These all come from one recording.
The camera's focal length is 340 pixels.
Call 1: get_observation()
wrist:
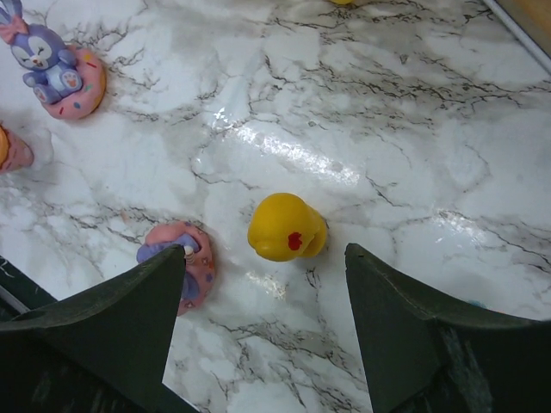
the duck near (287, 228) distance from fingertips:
1.1 in
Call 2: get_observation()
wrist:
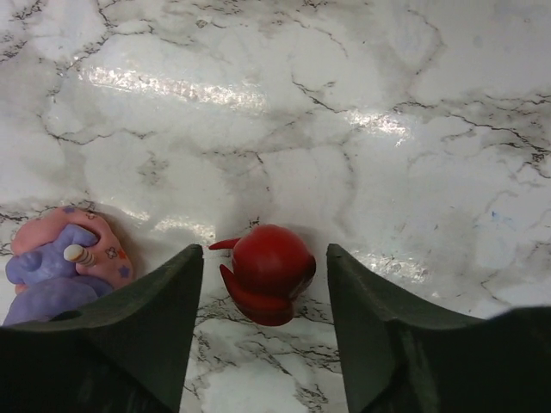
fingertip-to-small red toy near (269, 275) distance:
0.6 in
